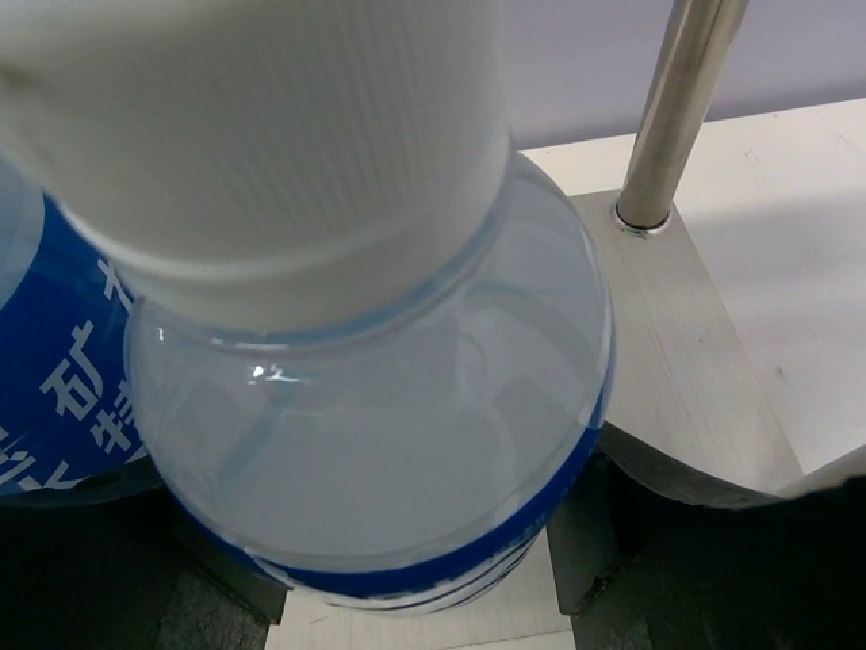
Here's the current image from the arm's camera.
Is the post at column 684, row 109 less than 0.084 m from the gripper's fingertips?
no
